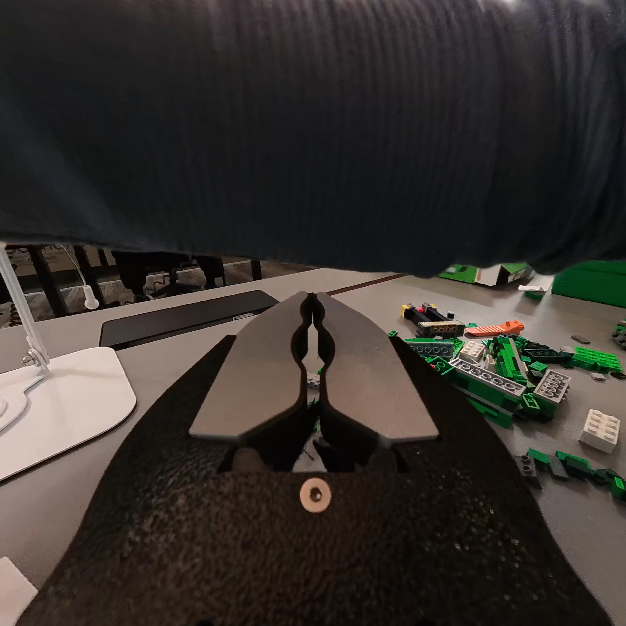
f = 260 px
the surface at column 95, row 289 distance to camera (centimetres):
156
direct distance the green box at column 589, row 281–the lone white brick at column 599, row 430 (centimetres):
36
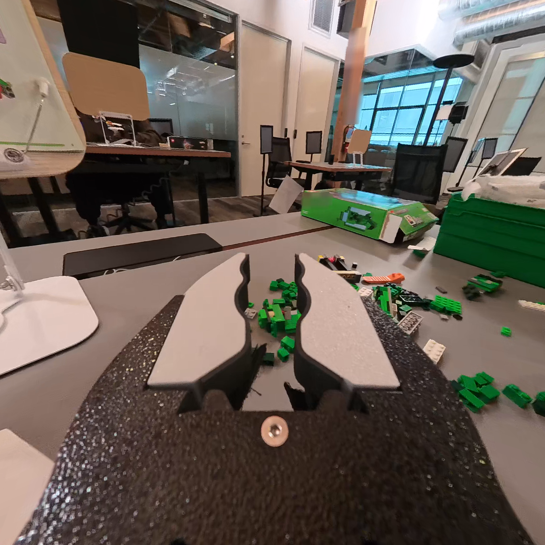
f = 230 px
the black mat at column 138, row 253 distance to camera (centimetres):
42
direct distance the surface at column 227, row 69–the green crate at column 495, row 236 (centimetres):
427
